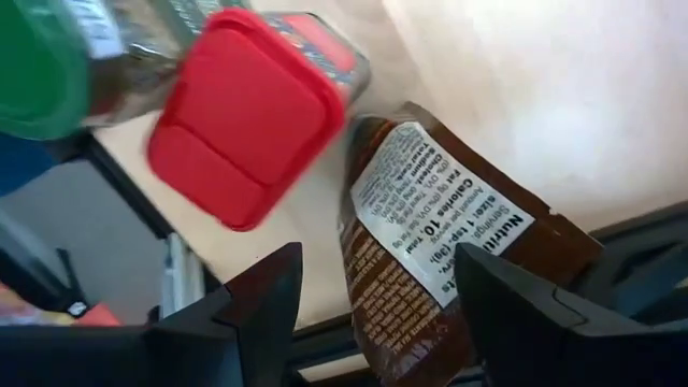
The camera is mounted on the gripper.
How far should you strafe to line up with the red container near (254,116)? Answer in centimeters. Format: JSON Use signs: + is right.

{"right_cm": -4}

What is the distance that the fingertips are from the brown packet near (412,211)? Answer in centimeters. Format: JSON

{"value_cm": 2}

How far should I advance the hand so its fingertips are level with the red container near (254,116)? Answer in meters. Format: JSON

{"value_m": 0.01}

